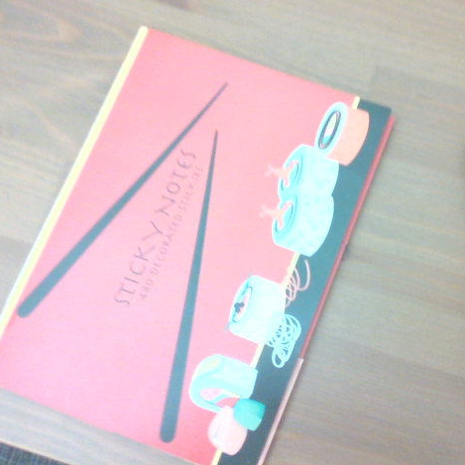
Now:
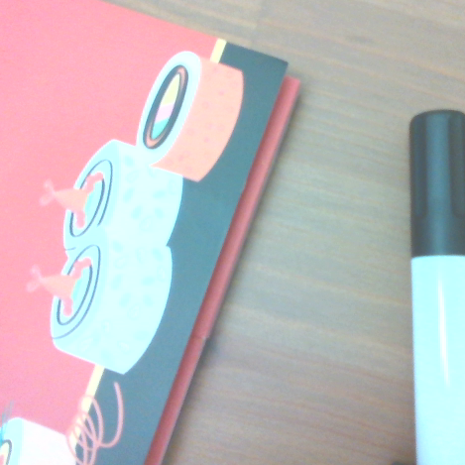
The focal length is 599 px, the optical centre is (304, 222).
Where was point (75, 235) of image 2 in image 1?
[284, 190]
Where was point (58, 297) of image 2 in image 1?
[275, 219]
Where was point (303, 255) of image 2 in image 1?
[394, 206]
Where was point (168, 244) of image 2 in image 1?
[331, 195]
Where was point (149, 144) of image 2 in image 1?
[321, 146]
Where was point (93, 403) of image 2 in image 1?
[294, 269]
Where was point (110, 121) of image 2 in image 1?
[301, 135]
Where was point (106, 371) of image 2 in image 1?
[301, 255]
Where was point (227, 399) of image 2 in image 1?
[355, 277]
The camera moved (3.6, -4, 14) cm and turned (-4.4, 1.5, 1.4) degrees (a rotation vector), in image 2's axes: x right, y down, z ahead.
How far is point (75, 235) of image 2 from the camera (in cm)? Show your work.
Match in image 1: (284, 190)
Lens distortion: small
With the camera's turn undone = (284, 190) rotated by (4.4, -1.5, -1.4) degrees = (267, 144)
Parallax in x = 267 - 75 = 192 px
Pixels from centre = 267 - 304 = -37 px
Depth = (focal length * move right - pixels from centre * move ahead) / parallax = (599 * 3.6 - (-37) * 14) / 192 = (2156.4 - (-518)) / 192 = 2674.4 / 192 = 13.9 cm
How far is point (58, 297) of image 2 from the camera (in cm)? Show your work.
Match in image 1: (275, 219)
Lens distortion: small
With the camera's turn undone = (275, 219) rotated by (4.4, -1.5, -1.4) degrees = (259, 174)
Parallax in x = 259 - 58 = 201 px
Pixels from centre = 259 - 304 = -45 px
Depth = (focal length * move right - pixels from centre * move ahead) / parallax = (599 * 3.6 - (-45) * 14) / 201 = (2156.4 - (-630)) / 201 = 2786.4 / 201 = 13.9 cm
